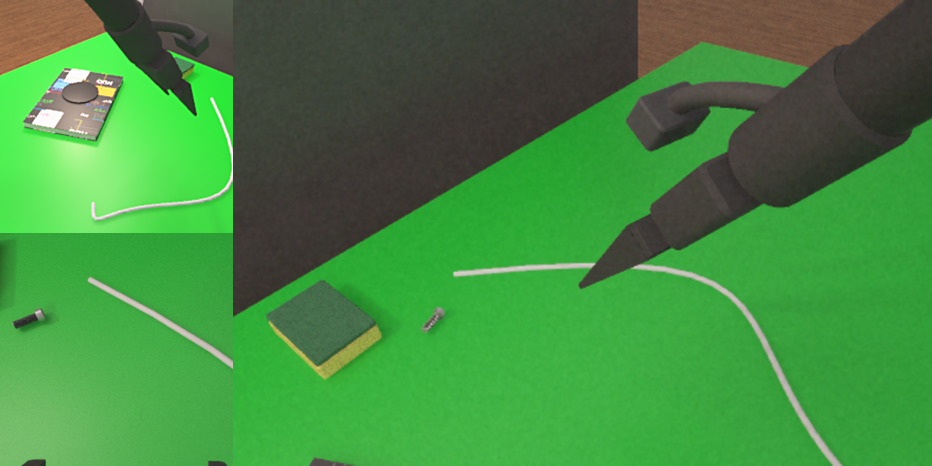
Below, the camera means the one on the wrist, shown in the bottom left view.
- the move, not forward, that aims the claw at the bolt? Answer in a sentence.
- The sideways and vertical offset from the gripper's axis to the bolt is 10.1 cm left and 5.0 cm up.
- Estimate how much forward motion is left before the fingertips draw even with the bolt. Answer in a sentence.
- To be level with the bolt, the gripper must still advance 17.6 cm.
